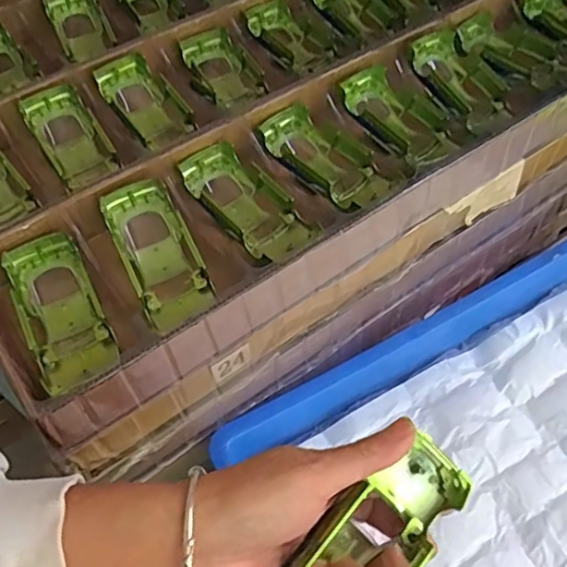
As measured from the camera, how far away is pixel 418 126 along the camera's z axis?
1.768 ft

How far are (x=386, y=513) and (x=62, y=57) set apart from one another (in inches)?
19.76

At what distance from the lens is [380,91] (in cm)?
54.8

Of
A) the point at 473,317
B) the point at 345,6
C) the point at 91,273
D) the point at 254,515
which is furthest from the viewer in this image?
the point at 345,6

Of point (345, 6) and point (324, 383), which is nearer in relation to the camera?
point (324, 383)

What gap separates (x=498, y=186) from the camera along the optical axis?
0.528m

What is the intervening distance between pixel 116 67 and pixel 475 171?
0.341 m

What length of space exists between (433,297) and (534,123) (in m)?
0.191

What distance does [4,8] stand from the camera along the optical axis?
605 millimetres

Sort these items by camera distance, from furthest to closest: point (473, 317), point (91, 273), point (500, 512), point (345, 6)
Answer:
1. point (345, 6)
2. point (473, 317)
3. point (500, 512)
4. point (91, 273)

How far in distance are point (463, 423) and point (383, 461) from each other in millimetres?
264

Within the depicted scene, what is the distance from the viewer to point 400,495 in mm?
324

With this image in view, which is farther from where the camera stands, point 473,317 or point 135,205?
point 473,317

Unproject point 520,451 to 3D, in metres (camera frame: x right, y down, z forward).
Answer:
(0.209, 0.148, 0.517)

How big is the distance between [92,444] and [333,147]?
310 millimetres

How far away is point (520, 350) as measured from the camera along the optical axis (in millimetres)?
580

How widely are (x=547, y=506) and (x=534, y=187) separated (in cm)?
30.0

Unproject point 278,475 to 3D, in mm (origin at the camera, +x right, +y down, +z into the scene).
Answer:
(-2, 91, 278)

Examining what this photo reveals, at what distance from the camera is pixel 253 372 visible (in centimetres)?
46.4

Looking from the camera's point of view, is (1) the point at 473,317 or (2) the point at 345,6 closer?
(1) the point at 473,317

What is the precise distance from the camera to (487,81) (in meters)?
0.553

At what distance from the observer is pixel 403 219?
1.515ft

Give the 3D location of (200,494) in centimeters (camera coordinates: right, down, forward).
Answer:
(-3.8, 9.8, 27.1)
